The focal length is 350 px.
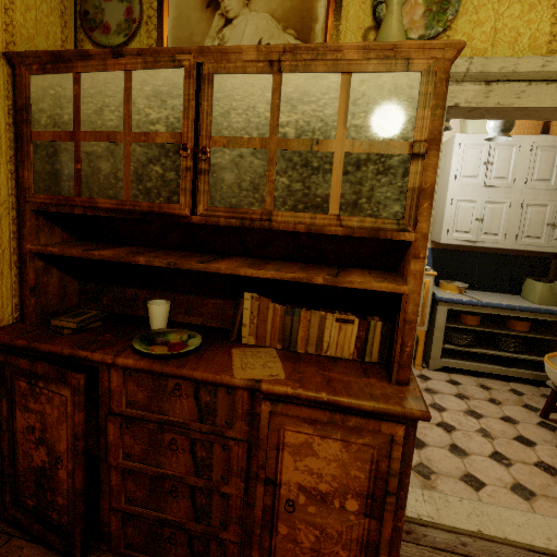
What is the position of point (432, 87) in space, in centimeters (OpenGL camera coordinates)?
(53, 66, -118)

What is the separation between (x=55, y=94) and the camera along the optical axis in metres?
1.44

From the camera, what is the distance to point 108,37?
1795 millimetres

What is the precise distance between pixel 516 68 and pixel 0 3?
2235 millimetres

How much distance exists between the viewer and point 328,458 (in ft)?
4.50

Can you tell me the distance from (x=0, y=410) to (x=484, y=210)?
162 inches

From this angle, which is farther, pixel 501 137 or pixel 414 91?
pixel 501 137

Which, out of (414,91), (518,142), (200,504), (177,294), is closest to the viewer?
(414,91)

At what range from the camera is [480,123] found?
3507 mm

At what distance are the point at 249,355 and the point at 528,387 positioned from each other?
343 cm

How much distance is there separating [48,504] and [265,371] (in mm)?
1194

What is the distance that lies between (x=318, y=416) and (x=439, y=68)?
51.5 inches

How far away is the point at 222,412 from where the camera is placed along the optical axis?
56.5 inches

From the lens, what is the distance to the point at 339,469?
1371 millimetres

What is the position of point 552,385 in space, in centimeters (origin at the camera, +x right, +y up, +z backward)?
(223, -86, -296)

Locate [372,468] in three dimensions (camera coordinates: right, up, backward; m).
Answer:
(0.34, -0.69, -1.35)

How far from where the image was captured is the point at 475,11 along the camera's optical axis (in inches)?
58.8

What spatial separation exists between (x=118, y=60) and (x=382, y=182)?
45.2 inches

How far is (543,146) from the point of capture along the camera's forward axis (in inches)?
133

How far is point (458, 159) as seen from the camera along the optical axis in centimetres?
353

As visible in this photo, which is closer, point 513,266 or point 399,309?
point 399,309

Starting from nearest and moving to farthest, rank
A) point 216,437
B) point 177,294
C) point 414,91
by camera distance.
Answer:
1. point 414,91
2. point 216,437
3. point 177,294

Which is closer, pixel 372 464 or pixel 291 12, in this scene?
pixel 372 464
